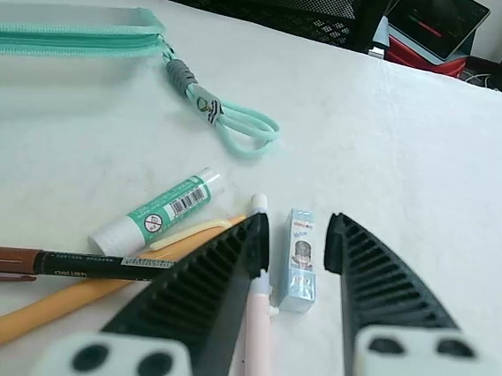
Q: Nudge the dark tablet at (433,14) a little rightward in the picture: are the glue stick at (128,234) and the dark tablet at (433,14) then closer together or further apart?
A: further apart
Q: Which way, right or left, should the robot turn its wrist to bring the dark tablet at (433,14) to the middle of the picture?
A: right
